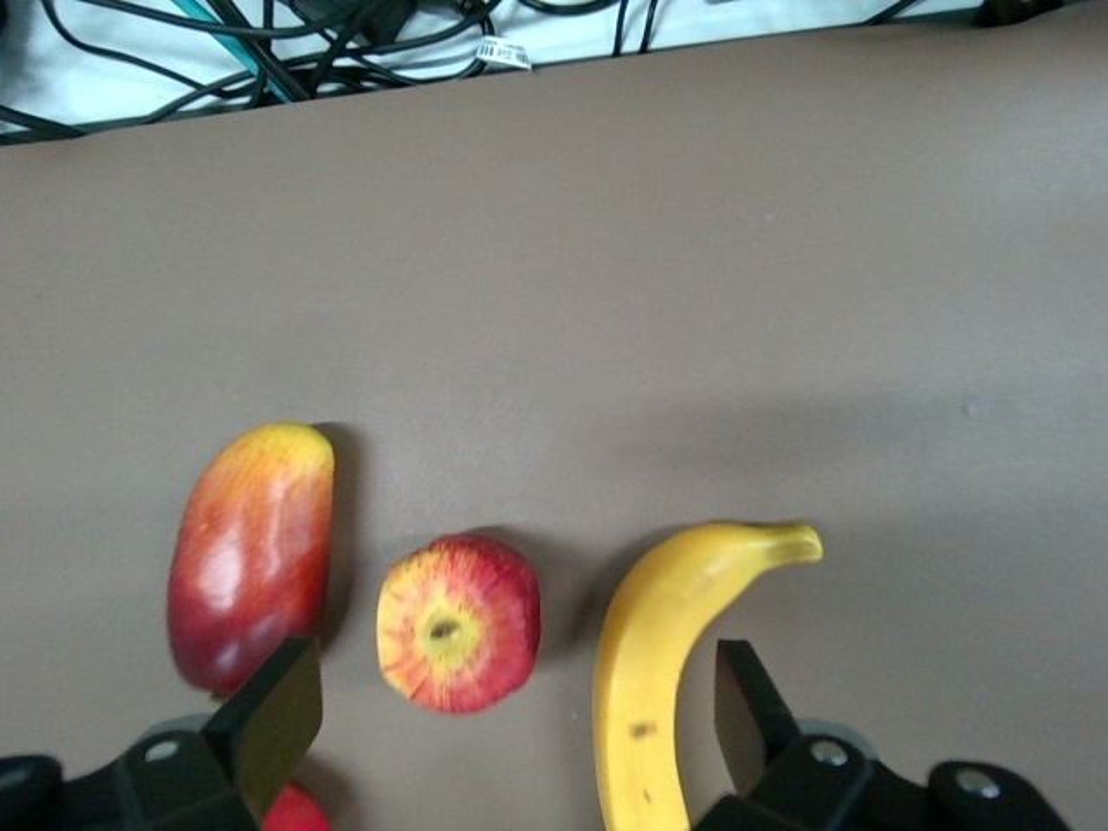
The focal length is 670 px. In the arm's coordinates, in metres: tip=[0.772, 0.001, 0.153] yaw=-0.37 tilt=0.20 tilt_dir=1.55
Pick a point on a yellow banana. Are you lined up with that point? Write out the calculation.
Yellow banana: pixel (667, 676)
Going straight down, the gripper lands at: (561, 585)
Gap right in the image ≈ 0.045 m
Gap up in the image ≈ -0.033 m
Image right, in the arm's axes = (cos(yaw), sin(yaw)) = (cos(-0.37), sin(-0.37)) = (0.932, -0.362)
Image up, in the arm's axes = (-sin(yaw), cos(yaw)) = (0.362, 0.932)
Move = gap right × image right + gap up × image up = 0.045 × (0.932, -0.362) + (-0.033) × (0.362, 0.932) = (0.030, -0.047) m
Goal = tip + move = (0.772, 0.001) + (0.030, -0.047) = (0.802, -0.046) m
Length of the move = √(0.030² + (-0.047)²) = 0.056 m
Lined up (within 0.02 m)? 0.056 ≥ 0.02, so no
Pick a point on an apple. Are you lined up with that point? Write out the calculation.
Apple: pixel (461, 624)
Going straight down, the gripper lands at: (561, 585)
Gap right in the image ≈ -0.035 m
Gap up in the image ≈ -0.006 m
Image right, in the arm's axes = (cos(yaw), sin(yaw)) = (cos(-0.37), sin(-0.37)) = (0.932, -0.362)
Image up, in the arm's axes = (-sin(yaw), cos(yaw)) = (0.362, 0.932)
Move = gap right × image right + gap up × image up = -0.035 × (0.932, -0.362) + (-0.006) × (0.362, 0.932) = (-0.035, 0.007) m
Goal = tip + move = (0.772, 0.001) + (-0.035, 0.007) = (0.737, 0.008) m
Length of the move = √((-0.035)² + 0.007²) = 0.036 m
Lined up (within 0.02 m)? 0.036 ≥ 0.02, so no
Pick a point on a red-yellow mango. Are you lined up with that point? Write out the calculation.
Red-yellow mango: pixel (253, 554)
Going straight down, the gripper lands at: (561, 585)
Gap right in the image ≈ -0.124 m
Gap up in the image ≈ 0.021 m
Image right, in the arm's axes = (cos(yaw), sin(yaw)) = (cos(-0.37), sin(-0.37)) = (0.932, -0.362)
Image up, in the arm's axes = (-sin(yaw), cos(yaw)) = (0.362, 0.932)
Move = gap right × image right + gap up × image up = -0.124 × (0.932, -0.362) + 0.021 × (0.362, 0.932) = (-0.108, 0.064) m
Goal = tip + move = (0.772, 0.001) + (-0.108, 0.064) = (0.664, 0.065) m
Length of the move = √((-0.108)² + 0.064²) = 0.126 m
Lined up (within 0.02 m)? 0.126 ≥ 0.02, so no
